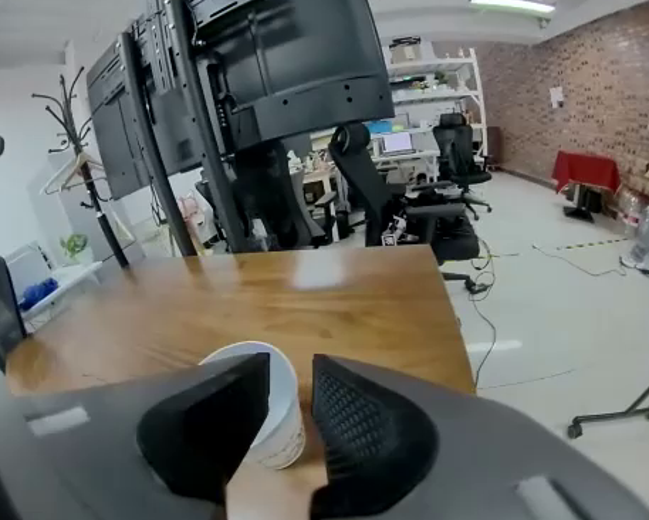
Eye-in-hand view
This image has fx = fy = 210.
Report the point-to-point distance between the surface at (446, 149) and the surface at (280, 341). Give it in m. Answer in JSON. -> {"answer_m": 2.826}
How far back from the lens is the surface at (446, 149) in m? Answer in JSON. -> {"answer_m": 2.205}
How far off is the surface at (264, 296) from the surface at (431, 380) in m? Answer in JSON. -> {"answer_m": 0.255}
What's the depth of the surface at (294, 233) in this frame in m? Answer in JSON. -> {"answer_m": 1.096}
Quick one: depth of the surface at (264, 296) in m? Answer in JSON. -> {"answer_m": 0.331}
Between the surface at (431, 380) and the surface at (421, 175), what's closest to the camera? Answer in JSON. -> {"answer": "surface at (431, 380)"}
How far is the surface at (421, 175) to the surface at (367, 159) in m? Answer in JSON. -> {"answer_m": 2.006}
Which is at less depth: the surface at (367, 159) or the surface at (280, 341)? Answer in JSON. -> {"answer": "surface at (280, 341)"}
